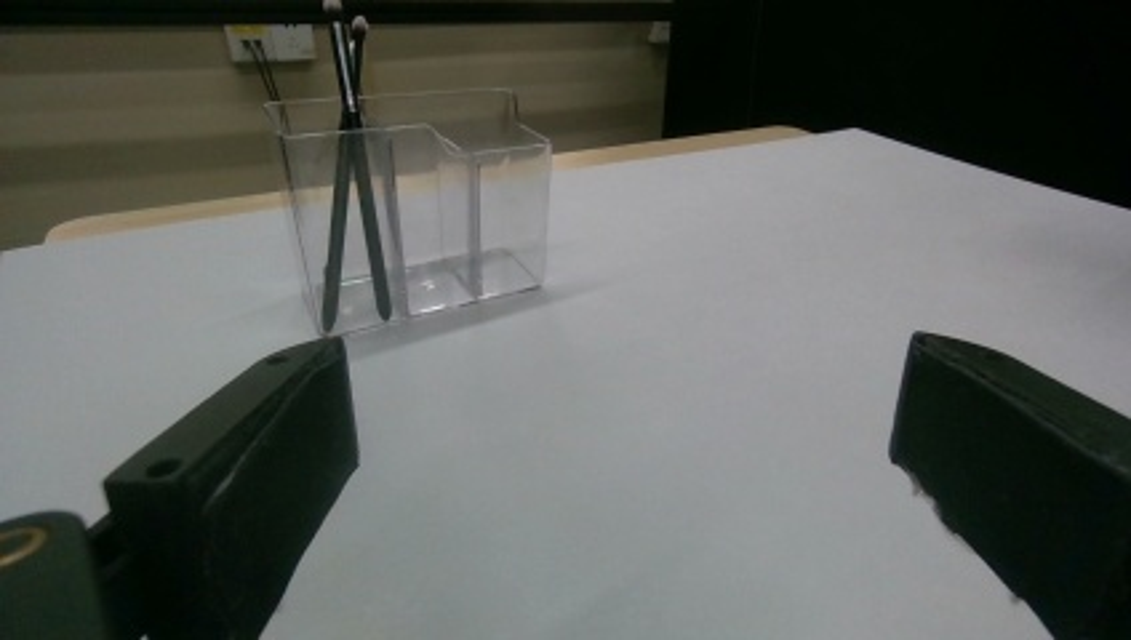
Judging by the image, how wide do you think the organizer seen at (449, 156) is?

roughly 12.4cm

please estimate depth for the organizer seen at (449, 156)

26.9cm or so.

